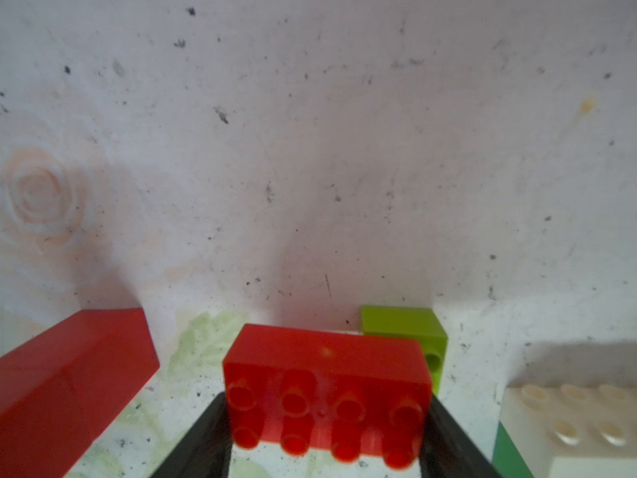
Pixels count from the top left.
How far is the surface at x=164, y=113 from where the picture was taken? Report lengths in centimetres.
10.5 centimetres.

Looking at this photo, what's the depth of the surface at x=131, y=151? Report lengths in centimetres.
11.0 centimetres.

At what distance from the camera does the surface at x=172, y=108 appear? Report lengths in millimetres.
104 millimetres.

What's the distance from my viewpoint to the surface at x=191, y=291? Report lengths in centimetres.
12.4 centimetres.

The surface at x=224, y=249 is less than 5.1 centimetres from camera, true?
No.

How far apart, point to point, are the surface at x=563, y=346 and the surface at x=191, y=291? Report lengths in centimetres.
16.9 centimetres.

